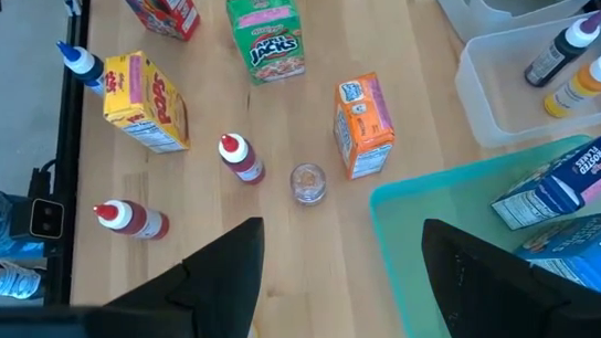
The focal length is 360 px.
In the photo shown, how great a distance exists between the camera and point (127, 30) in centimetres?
53.9

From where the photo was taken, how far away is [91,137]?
1.619 feet

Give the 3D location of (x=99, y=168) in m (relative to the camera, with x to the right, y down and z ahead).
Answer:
(-0.263, -0.001, 0.478)

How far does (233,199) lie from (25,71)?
1612 millimetres

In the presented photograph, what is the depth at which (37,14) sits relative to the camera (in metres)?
1.640

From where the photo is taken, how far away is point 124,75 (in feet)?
1.200

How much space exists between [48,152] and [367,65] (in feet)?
4.746

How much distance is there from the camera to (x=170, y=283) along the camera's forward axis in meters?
0.067

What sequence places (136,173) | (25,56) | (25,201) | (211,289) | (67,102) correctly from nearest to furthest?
(211,289)
(25,201)
(136,173)
(67,102)
(25,56)

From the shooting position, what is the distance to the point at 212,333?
0.220 feet

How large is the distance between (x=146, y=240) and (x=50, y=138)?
131.2 cm

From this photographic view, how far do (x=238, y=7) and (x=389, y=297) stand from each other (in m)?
0.359

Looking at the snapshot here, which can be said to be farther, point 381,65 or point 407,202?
point 381,65

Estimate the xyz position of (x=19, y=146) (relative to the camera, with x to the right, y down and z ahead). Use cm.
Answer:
(-111.9, -9.0, 146.0)

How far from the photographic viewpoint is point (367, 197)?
1.436ft

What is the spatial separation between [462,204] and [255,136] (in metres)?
0.271

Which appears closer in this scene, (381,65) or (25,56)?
(381,65)

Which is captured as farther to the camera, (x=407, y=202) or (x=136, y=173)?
(x=136, y=173)

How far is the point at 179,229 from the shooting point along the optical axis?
0.446 m

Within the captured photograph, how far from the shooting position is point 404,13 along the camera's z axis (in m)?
0.509

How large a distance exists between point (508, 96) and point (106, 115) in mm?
477

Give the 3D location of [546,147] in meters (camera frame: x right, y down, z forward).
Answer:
(0.273, -0.024, 0.387)

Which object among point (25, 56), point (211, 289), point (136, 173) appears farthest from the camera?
point (25, 56)
